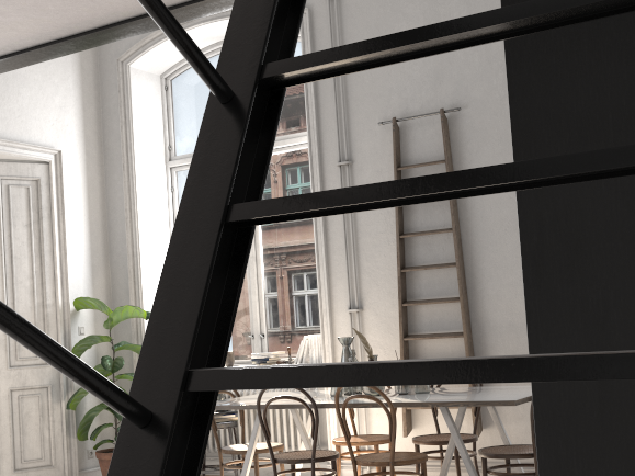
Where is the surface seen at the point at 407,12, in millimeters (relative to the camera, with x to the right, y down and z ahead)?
(677, -1713, 7556)

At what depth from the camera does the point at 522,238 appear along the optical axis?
1.73m

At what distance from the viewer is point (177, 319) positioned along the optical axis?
1227 mm

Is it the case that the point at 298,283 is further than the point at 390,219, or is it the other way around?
the point at 298,283

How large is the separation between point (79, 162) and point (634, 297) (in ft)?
24.7

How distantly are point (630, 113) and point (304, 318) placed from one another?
6.85m

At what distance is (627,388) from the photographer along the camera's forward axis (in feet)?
5.37

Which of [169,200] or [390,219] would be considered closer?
[390,219]

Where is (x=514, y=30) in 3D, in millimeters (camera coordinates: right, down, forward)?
(255, -270, 1302)

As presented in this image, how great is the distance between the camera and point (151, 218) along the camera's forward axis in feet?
29.1

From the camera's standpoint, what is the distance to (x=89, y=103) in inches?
348

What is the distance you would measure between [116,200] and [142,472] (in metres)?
7.91

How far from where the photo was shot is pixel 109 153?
891 centimetres

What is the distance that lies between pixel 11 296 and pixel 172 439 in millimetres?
7188

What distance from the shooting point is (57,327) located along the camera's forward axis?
815 centimetres

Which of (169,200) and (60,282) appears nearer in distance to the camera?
(60,282)

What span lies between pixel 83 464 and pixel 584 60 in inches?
290

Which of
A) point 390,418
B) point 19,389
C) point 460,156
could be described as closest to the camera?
point 390,418

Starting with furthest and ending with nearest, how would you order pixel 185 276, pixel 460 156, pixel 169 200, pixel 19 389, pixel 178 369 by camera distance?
pixel 169 200 → pixel 19 389 → pixel 460 156 → pixel 185 276 → pixel 178 369

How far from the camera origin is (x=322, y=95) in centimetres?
787

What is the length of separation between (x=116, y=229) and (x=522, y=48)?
292 inches

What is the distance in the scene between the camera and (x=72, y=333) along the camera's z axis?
8309 millimetres

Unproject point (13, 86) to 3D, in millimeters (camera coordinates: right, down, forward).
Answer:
(-2538, -1272, 8012)
